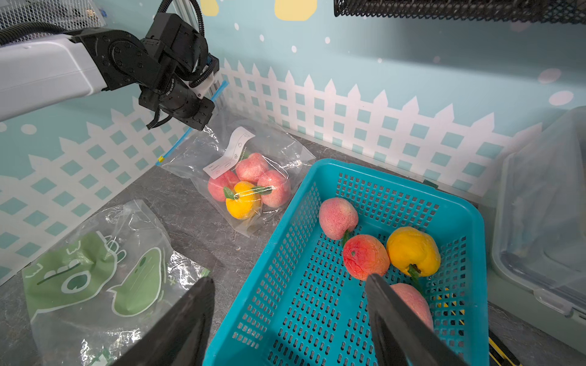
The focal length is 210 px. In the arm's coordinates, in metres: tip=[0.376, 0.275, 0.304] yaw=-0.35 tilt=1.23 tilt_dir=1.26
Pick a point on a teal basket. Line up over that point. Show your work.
Teal basket: at (285, 221)
Where the gripper would land: (310, 358)
Offset right in the image ≈ -0.025 m
Offset up in the image ≈ 0.148 m
Image right, in the arm's axes = (cos(yaw), sin(yaw)) = (cos(-0.35), sin(-0.35)) = (0.939, -0.343)
Image up, in the arm's axes = (-sin(yaw), cos(yaw)) = (0.343, 0.939)
Move = offset right * image right + offset up * image up = -0.025 * (0.939, -0.343) + 0.148 * (0.343, 0.939) = (0.027, 0.148) m
New position = tip + move = (0.376, 0.275) + (0.027, 0.148) = (0.403, 0.423) m
Distance to move = sqrt(0.027^2 + 0.148^2) = 0.150 m
Lined up already (within 0.02 m)? 0.150 >= 0.02, so no
